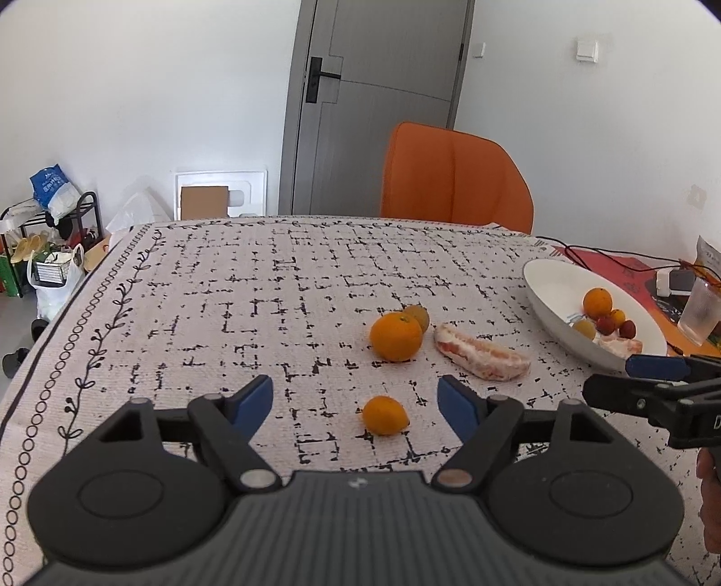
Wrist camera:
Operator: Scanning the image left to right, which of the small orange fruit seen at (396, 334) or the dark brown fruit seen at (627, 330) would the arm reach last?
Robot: The dark brown fruit
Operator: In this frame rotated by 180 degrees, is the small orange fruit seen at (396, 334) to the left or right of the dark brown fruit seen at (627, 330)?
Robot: Right
